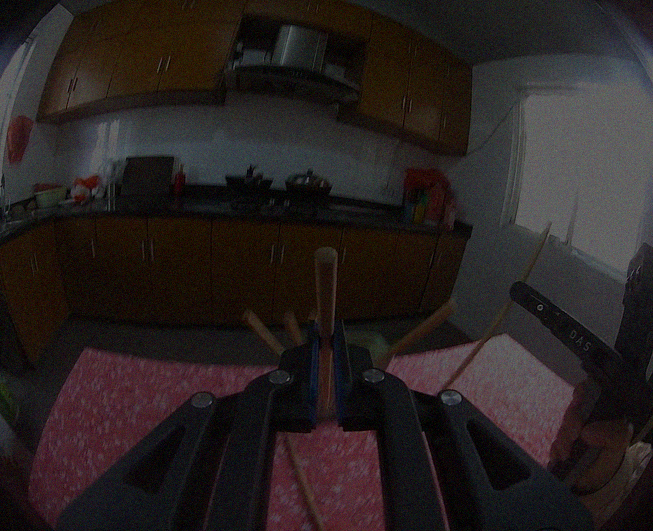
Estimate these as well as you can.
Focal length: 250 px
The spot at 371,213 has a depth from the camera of 6 ft.
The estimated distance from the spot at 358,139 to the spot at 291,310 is 5 ft.
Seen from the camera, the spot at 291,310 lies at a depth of 5 ft.
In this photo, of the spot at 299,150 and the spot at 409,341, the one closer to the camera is the spot at 409,341.
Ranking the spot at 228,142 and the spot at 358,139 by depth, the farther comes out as the spot at 358,139.
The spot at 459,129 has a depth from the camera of 6 ft.
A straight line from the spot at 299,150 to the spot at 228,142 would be 2 ft long.
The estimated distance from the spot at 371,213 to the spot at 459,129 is 4 ft.
